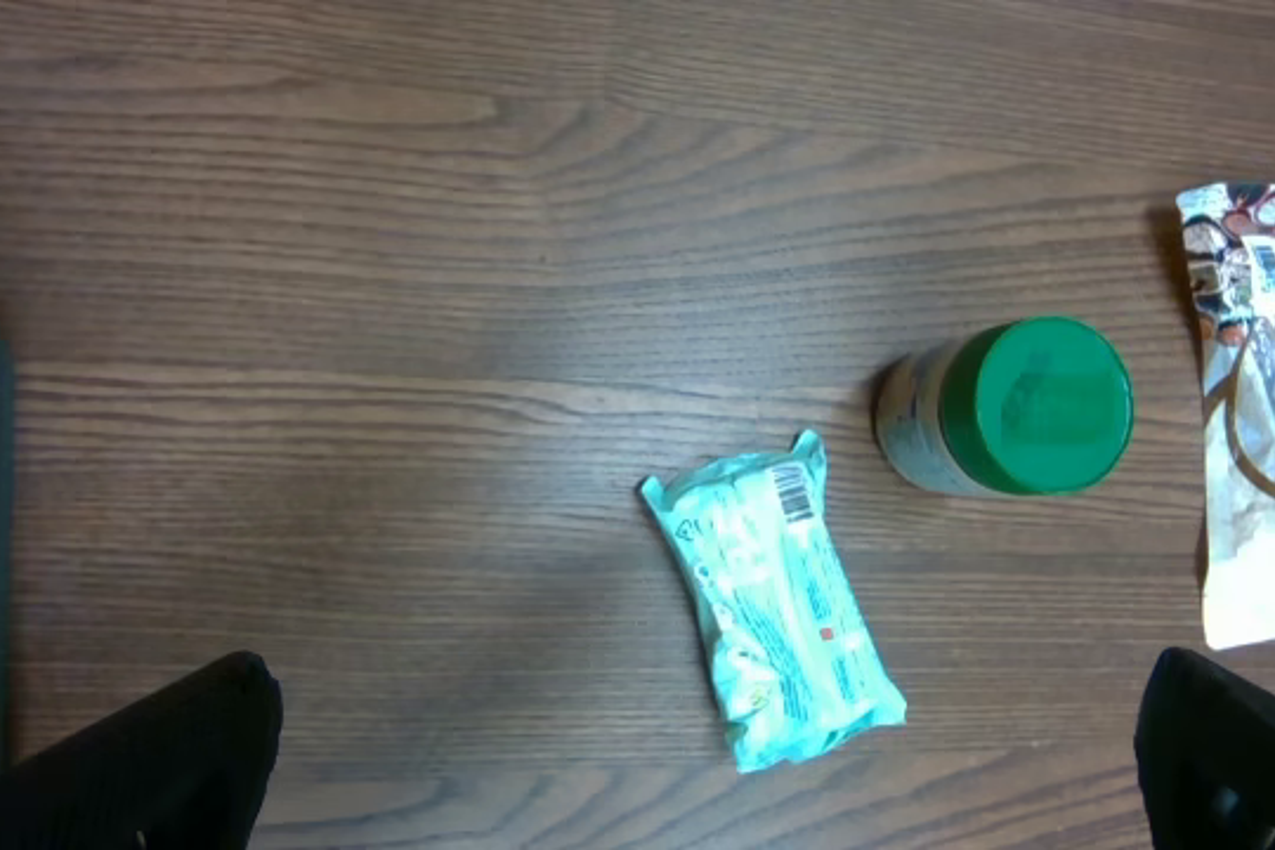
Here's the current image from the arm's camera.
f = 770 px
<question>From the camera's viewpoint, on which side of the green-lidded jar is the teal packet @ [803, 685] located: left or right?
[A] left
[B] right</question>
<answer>A</answer>
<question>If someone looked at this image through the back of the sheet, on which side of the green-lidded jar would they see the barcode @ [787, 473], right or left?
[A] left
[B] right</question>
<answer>B</answer>
